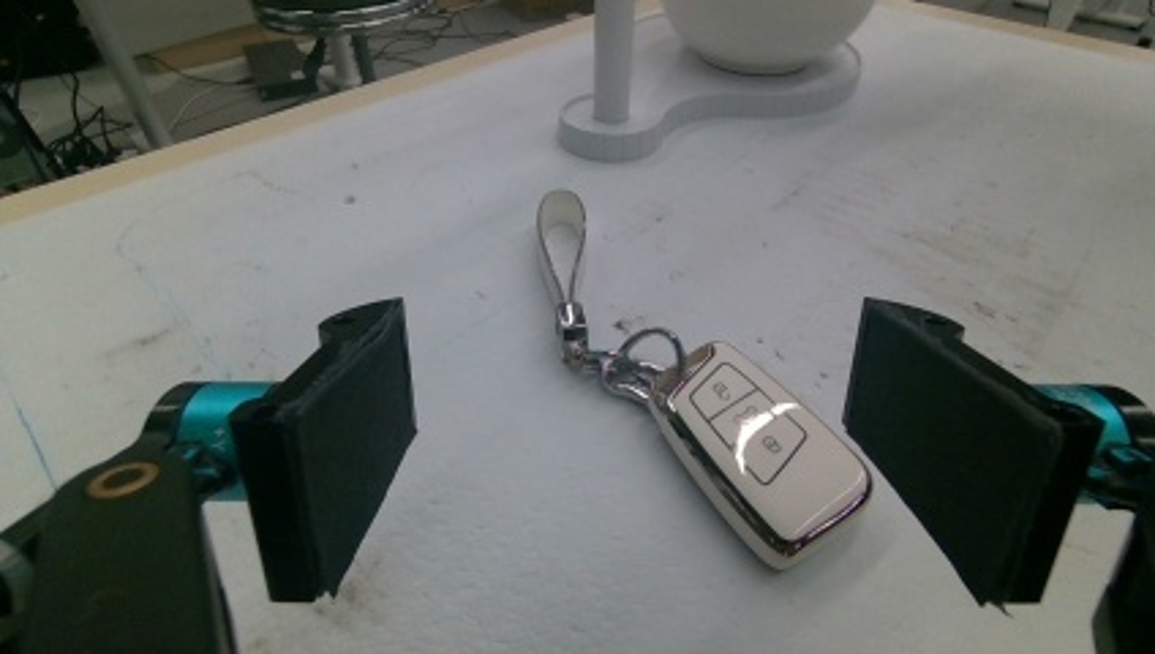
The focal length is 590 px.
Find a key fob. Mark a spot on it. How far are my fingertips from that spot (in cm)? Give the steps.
Where the fingertips would meet: at (631, 360), depth ≈ 11.2 cm
Key fob: at (780, 475), depth ≈ 15.7 cm
Ahead = object depth - fingertip depth = 15.7 - 11.2 = 4.5 cm
Right of the fingertips ≈ 4.4 cm
Down from the fingertips ≈ 3.3 cm
Distance = sqrt(ahead^2 + right^2 + down^2) = sqrt(4.5^2 + 4.4^2 + 3.3^2) = 7.1 cm
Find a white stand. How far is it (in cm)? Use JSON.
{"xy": [687, 91], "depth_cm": 35.0}
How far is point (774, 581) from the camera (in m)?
0.151
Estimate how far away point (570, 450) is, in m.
0.179
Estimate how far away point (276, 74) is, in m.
1.756
